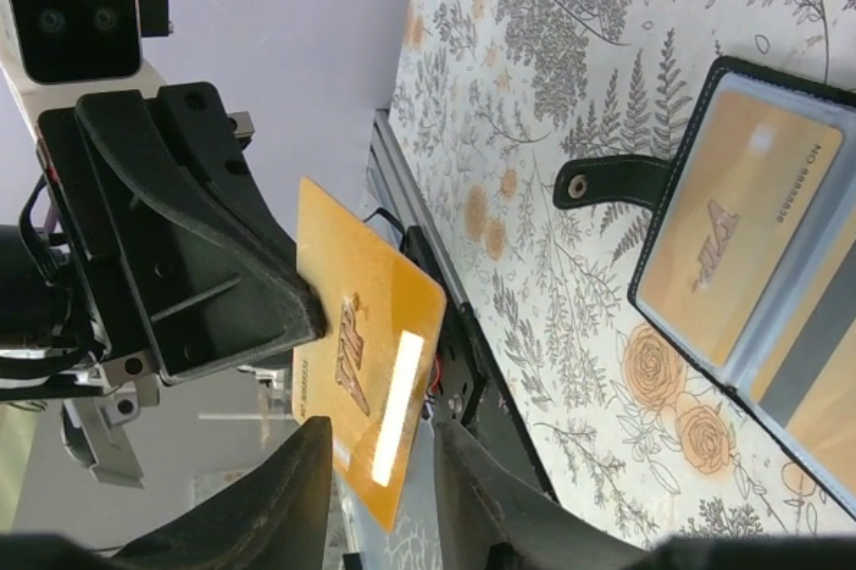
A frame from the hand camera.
1. which way does the orange-yellow credit card at (360,367) need to move to get to the card holder at (809,284)? left or right?
right
2. Locate the orange-yellow credit card at (360,367) first; is the gold credit card at (763,154) on its left or right side in the image?
right
3. Regarding the picture, is the orange-yellow credit card at (360,367) down or up from the gold credit card at (763,154)?
down
4. in the photo, does the gold credit card at (763,154) have to go down or up to get to the card holder at (809,284)?
down
